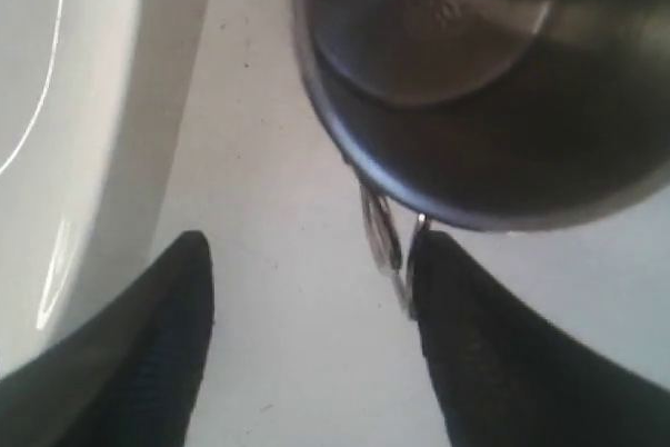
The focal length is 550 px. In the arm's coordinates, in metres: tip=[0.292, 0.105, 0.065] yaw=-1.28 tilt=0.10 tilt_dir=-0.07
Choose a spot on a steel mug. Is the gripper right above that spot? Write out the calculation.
Steel mug: at (481, 65)
Where the gripper would land: (303, 219)
Gap right in the image ~ 0.048 m
Gap up in the image ~ 0.049 m
Image right, in the arm's axes = (cos(yaw), sin(yaw)) = (cos(-1.28), sin(-1.28)) = (0.287, -0.958)
Image up, in the arm's axes = (-sin(yaw), cos(yaw)) = (0.958, 0.287)
Move = gap right * image right + gap up * image up = 0.048 * (0.287, -0.958) + 0.049 * (0.958, 0.287) = (0.061, -0.032) m
New position = tip + move = (0.292, 0.105) + (0.061, -0.032) = (0.353, 0.073) m
Distance to move = sqrt(0.061**2 + (-0.032)**2) = 0.069 m
Lined up (within 0.02 m)? 0.069 >= 0.02, so no
